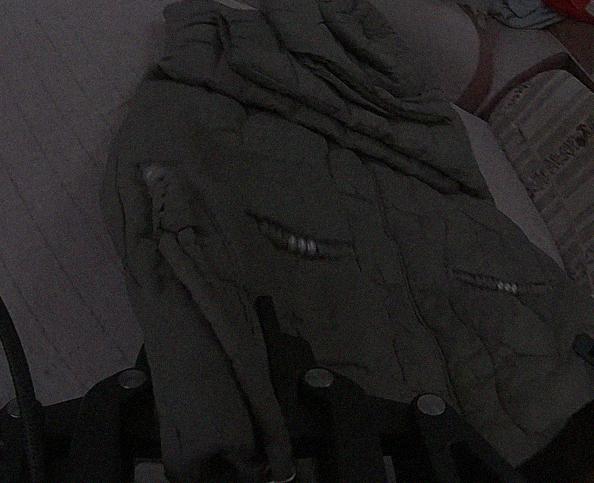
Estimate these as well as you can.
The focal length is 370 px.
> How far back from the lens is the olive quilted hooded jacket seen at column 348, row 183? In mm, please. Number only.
360
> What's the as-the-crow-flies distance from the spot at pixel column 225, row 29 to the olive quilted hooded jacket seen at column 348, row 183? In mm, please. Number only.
213
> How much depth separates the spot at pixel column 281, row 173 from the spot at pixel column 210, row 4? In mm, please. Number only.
50
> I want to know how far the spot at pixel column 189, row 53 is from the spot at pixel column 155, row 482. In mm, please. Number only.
370
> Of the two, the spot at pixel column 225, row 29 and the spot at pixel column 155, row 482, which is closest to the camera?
spot at pixel column 155, row 482
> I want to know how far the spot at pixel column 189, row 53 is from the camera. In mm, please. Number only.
325
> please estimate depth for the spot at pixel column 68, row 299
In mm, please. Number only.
201
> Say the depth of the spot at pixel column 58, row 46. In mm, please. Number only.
301
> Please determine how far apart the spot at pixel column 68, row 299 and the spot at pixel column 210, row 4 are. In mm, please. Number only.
363
